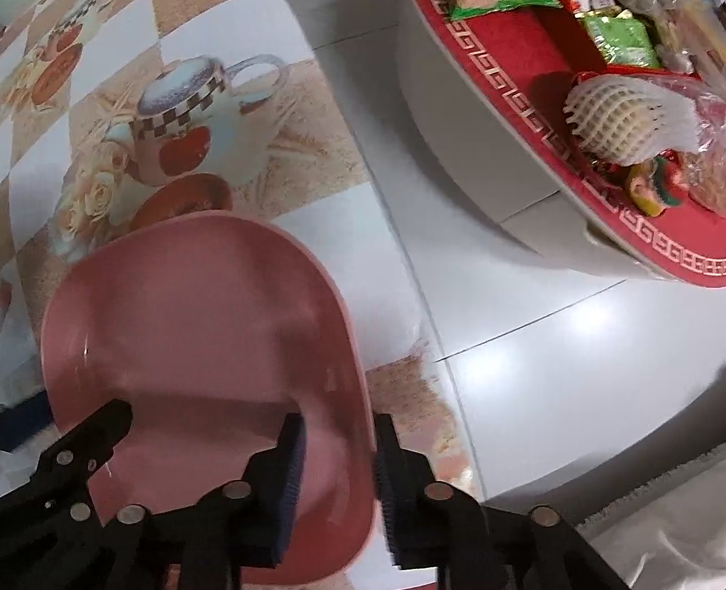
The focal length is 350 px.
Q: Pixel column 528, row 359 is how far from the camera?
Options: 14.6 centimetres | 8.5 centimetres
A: 14.6 centimetres
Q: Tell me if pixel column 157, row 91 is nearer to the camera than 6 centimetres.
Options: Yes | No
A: No
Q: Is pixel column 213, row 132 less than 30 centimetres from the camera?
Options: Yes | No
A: Yes
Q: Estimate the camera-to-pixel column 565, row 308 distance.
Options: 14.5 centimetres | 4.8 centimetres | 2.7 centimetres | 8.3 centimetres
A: 14.5 centimetres
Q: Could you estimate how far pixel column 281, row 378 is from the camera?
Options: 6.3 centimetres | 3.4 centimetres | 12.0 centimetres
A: 12.0 centimetres
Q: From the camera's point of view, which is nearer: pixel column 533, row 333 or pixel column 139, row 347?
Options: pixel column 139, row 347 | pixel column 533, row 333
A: pixel column 139, row 347
